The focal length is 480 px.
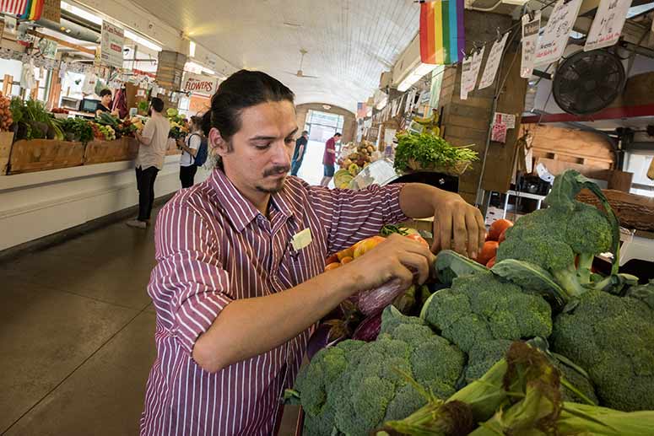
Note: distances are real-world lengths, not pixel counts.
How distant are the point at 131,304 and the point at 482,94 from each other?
13.3ft

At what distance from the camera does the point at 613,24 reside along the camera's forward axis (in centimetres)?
201

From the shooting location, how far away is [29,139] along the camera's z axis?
4.59m

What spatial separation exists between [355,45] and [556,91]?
8.37m

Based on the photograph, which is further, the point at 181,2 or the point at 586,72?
the point at 181,2

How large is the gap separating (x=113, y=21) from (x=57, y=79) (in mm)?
7128

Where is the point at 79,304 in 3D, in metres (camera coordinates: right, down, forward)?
(-2.01, 0.70, 3.89)

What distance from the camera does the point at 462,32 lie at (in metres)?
4.06

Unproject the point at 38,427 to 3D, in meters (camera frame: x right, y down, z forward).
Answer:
(-1.47, 1.07, 2.43)

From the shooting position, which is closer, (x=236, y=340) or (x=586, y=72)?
(x=236, y=340)

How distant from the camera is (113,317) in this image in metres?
3.78

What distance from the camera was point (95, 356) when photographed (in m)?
3.17

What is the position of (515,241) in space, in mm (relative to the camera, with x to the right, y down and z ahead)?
(372, 47, 946)

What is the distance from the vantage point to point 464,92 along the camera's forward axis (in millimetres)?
4176

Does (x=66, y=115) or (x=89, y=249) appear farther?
(x=66, y=115)

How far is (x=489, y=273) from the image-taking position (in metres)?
0.94

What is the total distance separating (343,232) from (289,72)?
18.6 m

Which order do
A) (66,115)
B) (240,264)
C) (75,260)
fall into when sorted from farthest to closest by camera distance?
(66,115), (75,260), (240,264)

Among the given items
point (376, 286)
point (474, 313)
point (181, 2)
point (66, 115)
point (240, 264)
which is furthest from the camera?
point (181, 2)

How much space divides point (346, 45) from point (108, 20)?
5.58m

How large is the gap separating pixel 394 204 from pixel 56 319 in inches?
118

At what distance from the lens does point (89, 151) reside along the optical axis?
19.3 ft

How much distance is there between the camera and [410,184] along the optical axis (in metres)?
1.75
